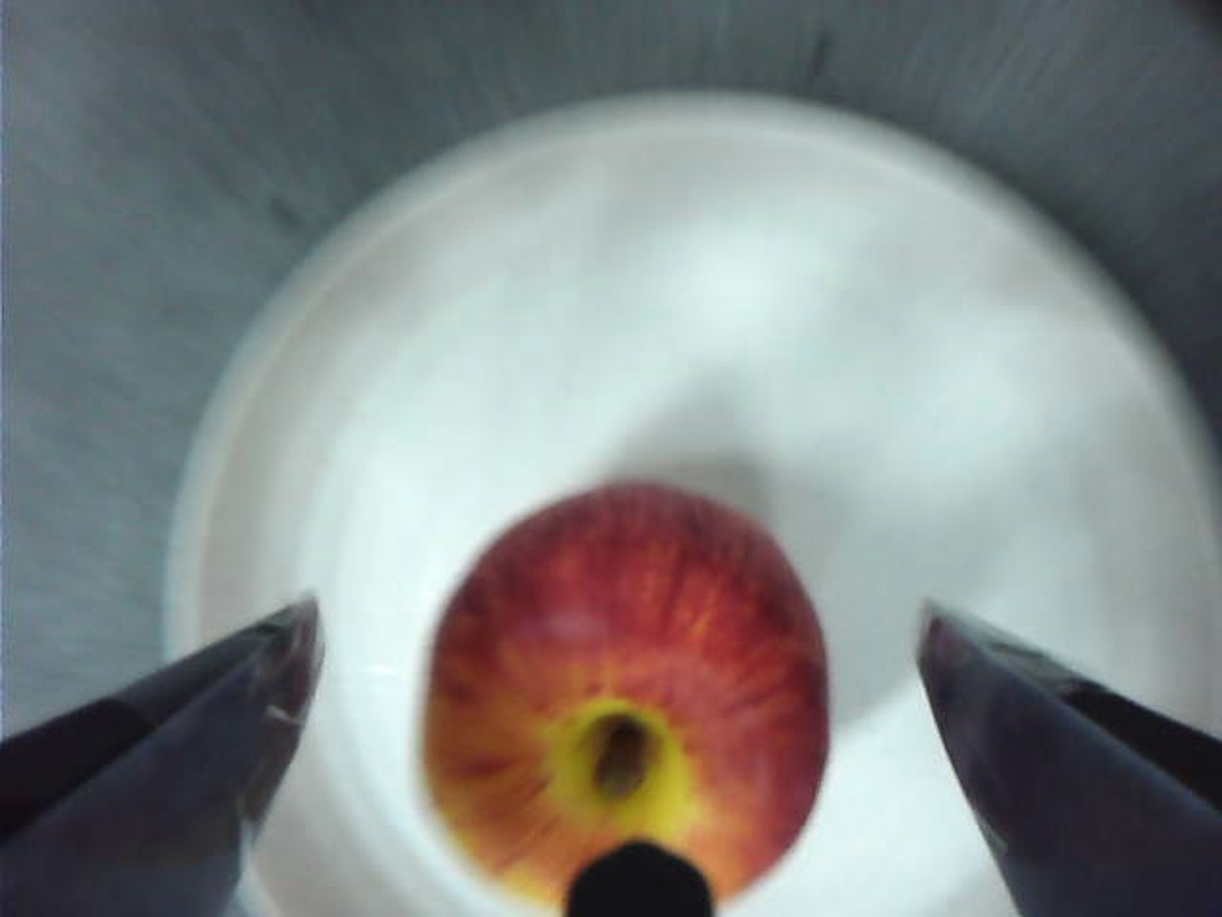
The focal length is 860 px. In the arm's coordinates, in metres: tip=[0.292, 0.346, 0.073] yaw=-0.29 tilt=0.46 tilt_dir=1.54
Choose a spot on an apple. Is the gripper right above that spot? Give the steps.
Apple: pixel (627, 715)
Spot straight below the gripper: (625, 622)
Gap right in the image ≈ 0.002 m
Gap up in the image ≈ -0.012 m
Image right, in the arm's axes = (cos(yaw), sin(yaw)) = (cos(-0.29), sin(-0.29)) = (0.958, -0.286)
Image up, in the arm's axes = (-sin(yaw), cos(yaw)) = (0.286, 0.958)
Move = gap right × image right + gap up × image up = 0.002 × (0.958, -0.286) + (-0.012) × (0.286, 0.958) = (-0.002, -0.012) m
New position = tip + move = (0.292, 0.346) + (-0.002, -0.012) = (0.290, 0.334) m
Distance to move = √((-0.002)² + (-0.012)²) = 0.012 m
Lined up (within 0.02 m)? 0.012 < 0.02, so yes
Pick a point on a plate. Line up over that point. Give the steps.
Plate: pixel (764, 342)
Spot straight below the gripper: (625, 622)
Gap right in the image ≈ 0.023 m
Gap up in the image ≈ 0.052 m
Image right, in the arm's axes = (cos(yaw), sin(yaw)) = (cos(-0.29), sin(-0.29)) = (0.958, -0.286)
Image up, in the arm's axes = (-sin(yaw), cos(yaw)) = (0.286, 0.958)
Move = gap right × image right + gap up × image up = 0.023 × (0.958, -0.286) + 0.052 × (0.286, 0.958) = (0.037, 0.043) m
New position = tip + move = (0.292, 0.346) + (0.037, 0.043) = (0.329, 0.389) m
Distance to move = √(0.037² + 0.043²) = 0.057 m
Lined up already (within 0.02 m)? 0.057 ≥ 0.02, so no
